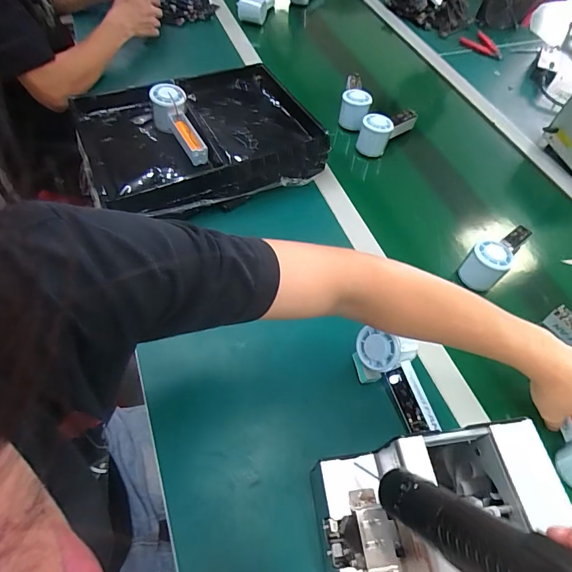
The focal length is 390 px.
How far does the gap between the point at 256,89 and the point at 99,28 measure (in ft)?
1.810

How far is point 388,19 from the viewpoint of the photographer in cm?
111.6

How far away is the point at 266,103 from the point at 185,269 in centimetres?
60.0

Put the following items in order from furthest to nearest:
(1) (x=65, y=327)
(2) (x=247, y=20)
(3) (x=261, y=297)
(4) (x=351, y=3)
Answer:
(4) (x=351, y=3), (2) (x=247, y=20), (3) (x=261, y=297), (1) (x=65, y=327)

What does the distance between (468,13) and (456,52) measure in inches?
7.14

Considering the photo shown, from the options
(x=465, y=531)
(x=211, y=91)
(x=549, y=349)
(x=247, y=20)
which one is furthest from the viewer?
(x=247, y=20)

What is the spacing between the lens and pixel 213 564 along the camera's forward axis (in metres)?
0.375

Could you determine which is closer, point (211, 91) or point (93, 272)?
point (93, 272)

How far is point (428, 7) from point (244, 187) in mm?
866

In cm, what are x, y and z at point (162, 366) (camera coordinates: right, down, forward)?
(-15.3, 9.9, 47.6)

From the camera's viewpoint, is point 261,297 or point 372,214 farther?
point 372,214

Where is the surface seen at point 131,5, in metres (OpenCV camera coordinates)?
(-0.371, -0.672, 0.926)

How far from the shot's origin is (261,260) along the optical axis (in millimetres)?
318

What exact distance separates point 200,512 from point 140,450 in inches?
9.14

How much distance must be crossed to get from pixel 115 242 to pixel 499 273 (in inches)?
20.31

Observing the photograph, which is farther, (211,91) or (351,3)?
(351,3)

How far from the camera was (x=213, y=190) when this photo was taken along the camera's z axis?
1.956ft

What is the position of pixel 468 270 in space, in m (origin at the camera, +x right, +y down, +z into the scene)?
(0.270, -0.023, 0.571)

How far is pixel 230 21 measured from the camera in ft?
3.331

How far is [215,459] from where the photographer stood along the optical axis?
0.432 metres

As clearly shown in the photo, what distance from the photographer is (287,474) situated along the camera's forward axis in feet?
1.402

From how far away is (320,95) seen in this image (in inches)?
45.33

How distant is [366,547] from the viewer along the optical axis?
0.311m
